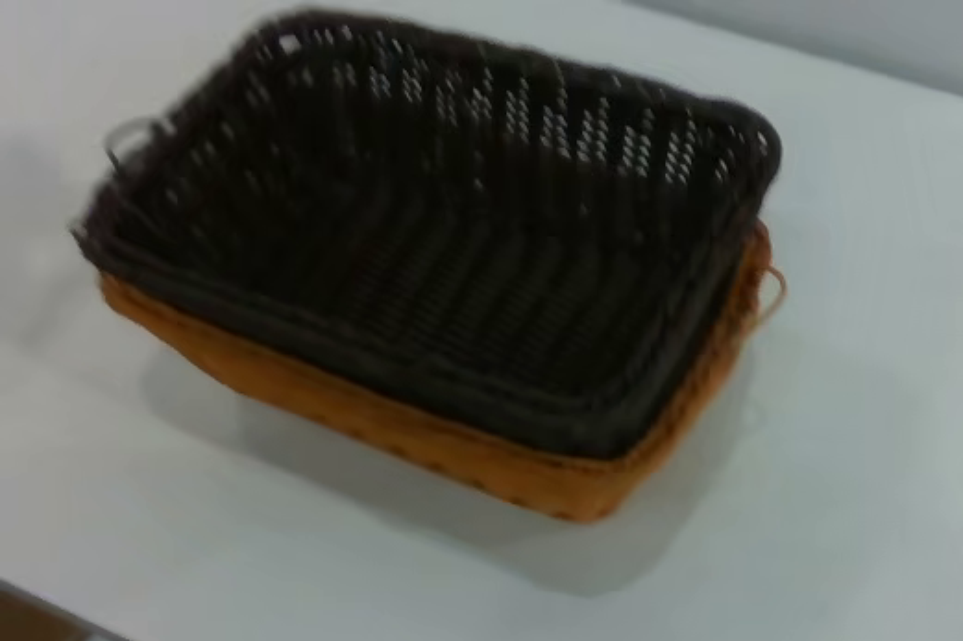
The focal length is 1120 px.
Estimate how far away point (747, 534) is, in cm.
55.9
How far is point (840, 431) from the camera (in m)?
0.59
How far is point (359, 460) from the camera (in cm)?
58.3
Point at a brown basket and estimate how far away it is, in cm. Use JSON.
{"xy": [501, 462], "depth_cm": 51.7}
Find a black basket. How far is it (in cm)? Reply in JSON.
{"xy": [444, 222], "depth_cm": 65.7}
